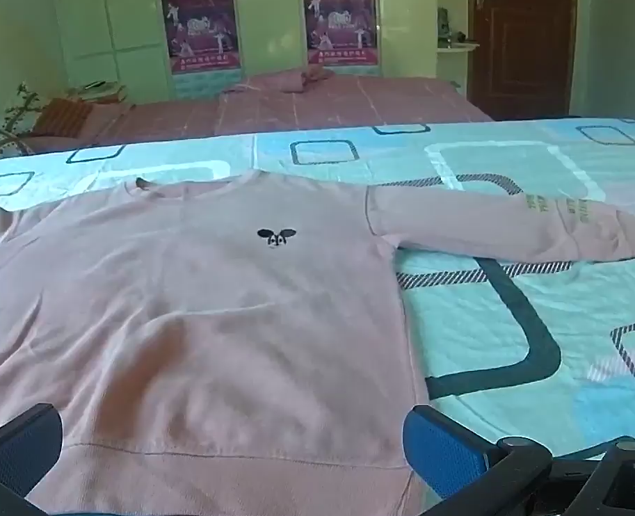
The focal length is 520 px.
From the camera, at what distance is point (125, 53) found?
6.032 feet

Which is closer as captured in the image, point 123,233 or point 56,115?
point 123,233

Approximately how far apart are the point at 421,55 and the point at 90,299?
6.188ft

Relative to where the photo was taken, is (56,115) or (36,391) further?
(56,115)

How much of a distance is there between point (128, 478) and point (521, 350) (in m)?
0.321

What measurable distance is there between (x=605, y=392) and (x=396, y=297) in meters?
0.202

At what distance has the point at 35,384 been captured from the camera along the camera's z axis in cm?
36.1

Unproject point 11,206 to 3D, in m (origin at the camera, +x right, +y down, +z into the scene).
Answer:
(-0.406, -0.074, 0.603)

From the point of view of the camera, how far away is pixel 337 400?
36.3cm

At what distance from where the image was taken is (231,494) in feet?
0.992

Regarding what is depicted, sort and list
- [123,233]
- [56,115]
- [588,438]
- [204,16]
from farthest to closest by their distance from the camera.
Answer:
[204,16]
[56,115]
[123,233]
[588,438]

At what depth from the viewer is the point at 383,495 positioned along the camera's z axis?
0.996 feet

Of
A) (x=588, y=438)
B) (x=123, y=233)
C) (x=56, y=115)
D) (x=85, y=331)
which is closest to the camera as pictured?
(x=588, y=438)

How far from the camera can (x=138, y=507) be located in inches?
11.48

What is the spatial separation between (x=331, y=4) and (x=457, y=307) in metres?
1.747

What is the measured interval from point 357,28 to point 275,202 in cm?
160.3

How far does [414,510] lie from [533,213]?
1.303ft

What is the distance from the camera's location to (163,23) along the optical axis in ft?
5.912

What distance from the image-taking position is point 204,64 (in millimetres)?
1926

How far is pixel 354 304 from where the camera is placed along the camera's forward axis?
445 millimetres

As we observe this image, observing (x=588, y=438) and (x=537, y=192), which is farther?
(x=537, y=192)

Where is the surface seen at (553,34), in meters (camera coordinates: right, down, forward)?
(1.155, -1.065, 2.126)

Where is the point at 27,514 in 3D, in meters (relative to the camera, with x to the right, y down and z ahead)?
(-0.041, 0.037, 0.059)
